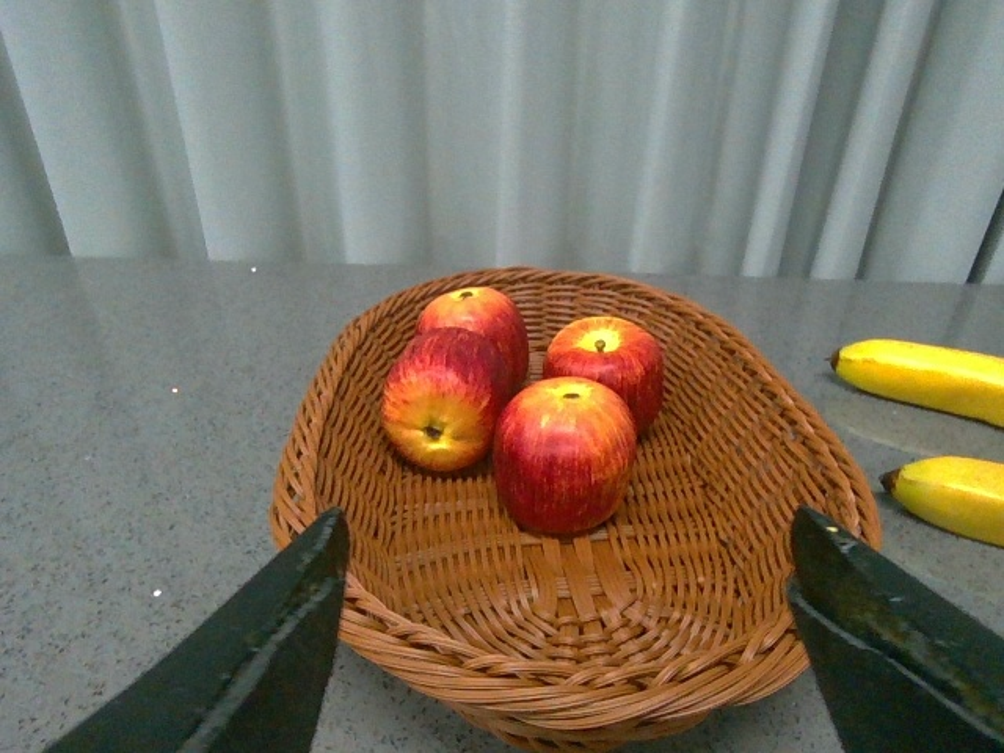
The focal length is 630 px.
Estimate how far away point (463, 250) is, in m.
0.683
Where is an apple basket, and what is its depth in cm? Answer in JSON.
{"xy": [601, 639], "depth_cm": 24.6}
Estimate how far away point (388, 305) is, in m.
0.395
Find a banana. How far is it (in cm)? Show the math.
Pixel: (949, 380)
Opposite edges: (913, 404), (928, 345)
Apparent size = sqrt((928 - 913)^2 + (404 - 345)^2) = 61 px
Actual size ≈ 4.2 cm
Distance = focal length * actual size / apparent size = 630 * 4.2 / 61 = 43.4 cm
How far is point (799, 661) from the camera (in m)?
0.174
